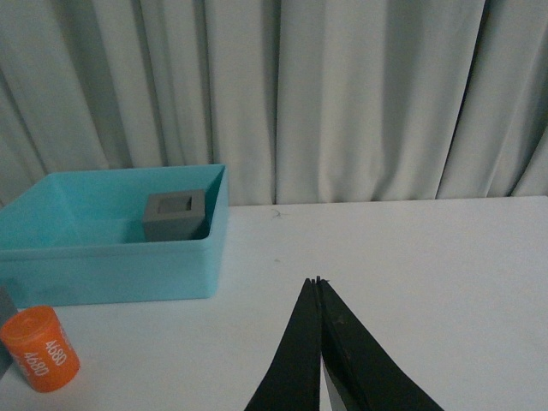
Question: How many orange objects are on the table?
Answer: Just one

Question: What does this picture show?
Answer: A white tabletop in front of pale curtains holds a light blue open box with a grey block inside, with an orange cylinder and part of another grey object at the left edge and a dark pointed gripper at the bottom.

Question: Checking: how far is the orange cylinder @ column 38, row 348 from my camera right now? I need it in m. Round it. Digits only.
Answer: 0.33

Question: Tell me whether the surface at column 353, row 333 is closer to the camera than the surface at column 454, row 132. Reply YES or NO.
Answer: YES

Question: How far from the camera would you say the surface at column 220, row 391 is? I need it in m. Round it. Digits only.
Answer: 0.35

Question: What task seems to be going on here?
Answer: It looks like objects are being sorted or placed into a container.

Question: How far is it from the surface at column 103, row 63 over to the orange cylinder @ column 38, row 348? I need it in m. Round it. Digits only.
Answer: 0.44

